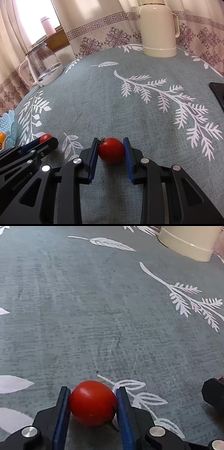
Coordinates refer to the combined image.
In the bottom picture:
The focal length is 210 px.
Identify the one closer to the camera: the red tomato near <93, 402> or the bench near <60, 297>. red tomato
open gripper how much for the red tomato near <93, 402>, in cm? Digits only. 2.7
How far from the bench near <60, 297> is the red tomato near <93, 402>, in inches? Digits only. 5.2
